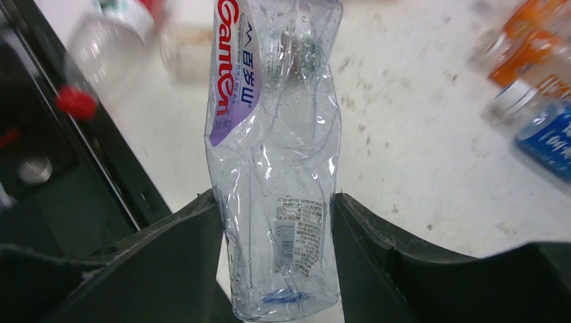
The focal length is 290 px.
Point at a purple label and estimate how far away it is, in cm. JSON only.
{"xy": [238, 77], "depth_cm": 11.5}
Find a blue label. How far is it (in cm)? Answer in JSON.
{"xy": [548, 145], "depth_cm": 28.3}
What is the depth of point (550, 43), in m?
0.30
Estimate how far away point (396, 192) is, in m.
0.30
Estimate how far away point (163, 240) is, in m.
0.08
